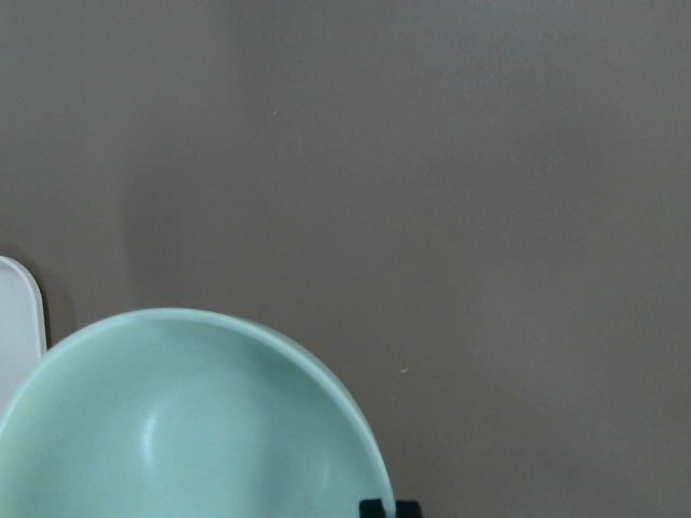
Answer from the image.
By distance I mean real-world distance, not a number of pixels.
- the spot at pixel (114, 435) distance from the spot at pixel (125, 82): 22 cm
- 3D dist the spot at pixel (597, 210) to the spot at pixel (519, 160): 5 cm
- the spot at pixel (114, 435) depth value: 20 cm
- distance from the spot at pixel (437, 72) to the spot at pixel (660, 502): 27 cm
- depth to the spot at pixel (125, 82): 32 cm
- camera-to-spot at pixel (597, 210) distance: 27 cm
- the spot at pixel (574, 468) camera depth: 28 cm
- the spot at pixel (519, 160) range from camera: 28 cm
